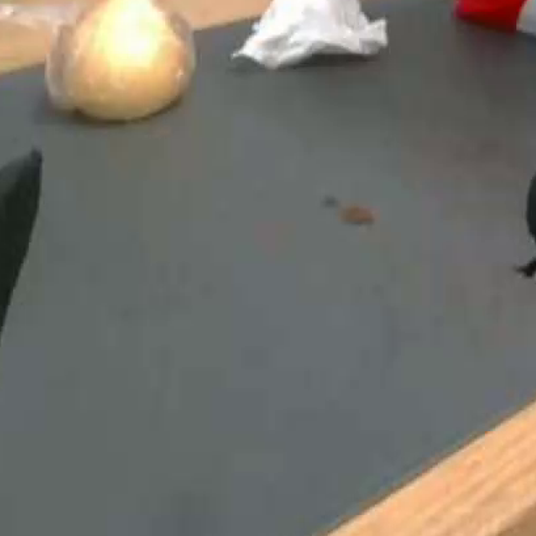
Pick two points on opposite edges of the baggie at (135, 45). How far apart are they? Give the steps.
True span: about 9.6 cm
Opposite edges: (44, 68), (192, 32)
Apparent span = sqrt((192 - 44)^2 + (68 - 32)^2) = 152 px
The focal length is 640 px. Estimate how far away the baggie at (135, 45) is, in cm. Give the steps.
Distance = focal length * true span / apparent span = 640 * 9.6 / 152 = 40.4 cm
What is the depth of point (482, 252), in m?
0.279
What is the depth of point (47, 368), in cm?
23.4
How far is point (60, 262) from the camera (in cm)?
28.5
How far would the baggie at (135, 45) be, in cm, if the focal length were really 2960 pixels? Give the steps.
Distance = focal length * true span / apparent span = 2960 * 9.6 / 152 = 186.9 cm
